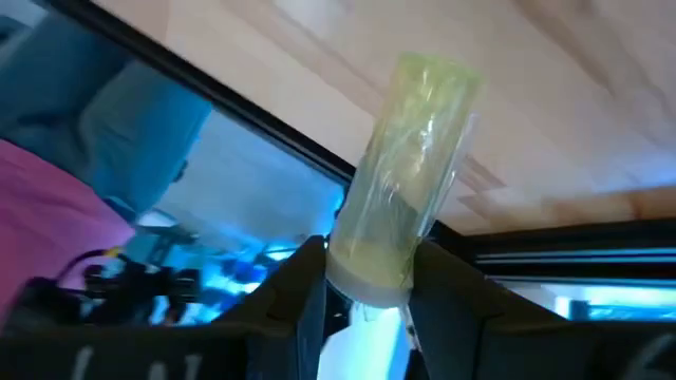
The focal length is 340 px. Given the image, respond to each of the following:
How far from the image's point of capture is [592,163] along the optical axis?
18.3 centimetres

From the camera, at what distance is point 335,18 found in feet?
0.53

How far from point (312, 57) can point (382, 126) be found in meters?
0.11

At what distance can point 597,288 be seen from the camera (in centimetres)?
27.6

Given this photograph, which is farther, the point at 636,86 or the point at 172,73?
the point at 172,73

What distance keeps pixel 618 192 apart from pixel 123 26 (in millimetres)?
321

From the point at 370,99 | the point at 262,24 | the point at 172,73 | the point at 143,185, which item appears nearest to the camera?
the point at 262,24

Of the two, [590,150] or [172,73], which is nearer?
[590,150]

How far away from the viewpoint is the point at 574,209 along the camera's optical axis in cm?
22.9

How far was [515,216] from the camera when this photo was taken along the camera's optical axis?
26.5 centimetres

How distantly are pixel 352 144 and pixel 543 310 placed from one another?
0.20m

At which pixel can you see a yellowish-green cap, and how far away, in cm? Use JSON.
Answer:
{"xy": [411, 181], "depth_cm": 9.9}

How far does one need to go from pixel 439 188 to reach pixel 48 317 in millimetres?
529

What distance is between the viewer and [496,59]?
0.487 ft

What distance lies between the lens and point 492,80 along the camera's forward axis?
0.523ft

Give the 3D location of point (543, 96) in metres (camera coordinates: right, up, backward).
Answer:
(0.094, 0.042, -0.157)

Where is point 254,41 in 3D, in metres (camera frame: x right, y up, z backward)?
(-0.047, 0.083, -0.194)

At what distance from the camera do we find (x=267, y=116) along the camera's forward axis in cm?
26.0
